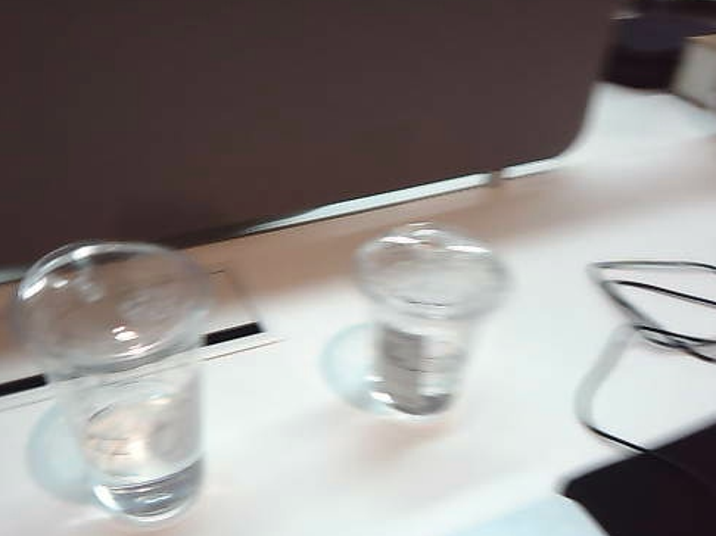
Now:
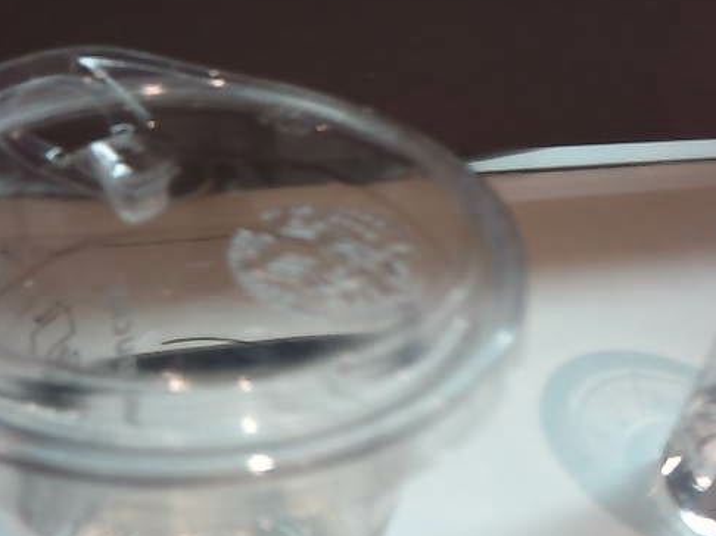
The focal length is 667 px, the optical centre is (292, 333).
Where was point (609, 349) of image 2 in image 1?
[362, 321]
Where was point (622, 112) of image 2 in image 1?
[380, 175]
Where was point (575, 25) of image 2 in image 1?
[332, 134]
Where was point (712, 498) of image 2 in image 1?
[381, 384]
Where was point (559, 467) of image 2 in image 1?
[324, 385]
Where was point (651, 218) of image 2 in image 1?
hidden
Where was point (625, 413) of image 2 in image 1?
[364, 353]
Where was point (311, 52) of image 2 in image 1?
[176, 172]
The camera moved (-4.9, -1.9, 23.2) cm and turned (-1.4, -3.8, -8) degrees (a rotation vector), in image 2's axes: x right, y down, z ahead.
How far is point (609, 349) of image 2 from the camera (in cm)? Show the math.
In image 1: (362, 321)
Lens distortion: small
Without the rotation = (362, 321) rotated by (1.4, 3.8, 8) degrees = (409, 318)
Disparity in x = 409 - 609 = -200 px
Pixels from centre = 409 - 292 = 117 px
Depth = (focal length * move right - pixels from centre * move ahead) / disparity = (667 * (-4.9) - 117 * 23.2) / (-200) = (-3268.3 - 2714.4) / (-200) = -5982.7 / (-200) = 29.9 cm
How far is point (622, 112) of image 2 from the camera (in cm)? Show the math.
In image 1: (380, 175)
Lens distortion: small
Without the rotation = (380, 175) rotated by (1.4, 3.8, 8) degrees = (449, 173)
Disparity in x = 449 - 622 = -173 px
Pixels from centre = 449 - 292 = 157 px
Depth = (focal length * move right - pixels from centre * move ahead) / disparity = (667 * (-4.9) - 157 * 23.2) / (-173) = (-3268.3 - 3642.4) / (-173) = -6910.7 / (-173) = 39.9 cm
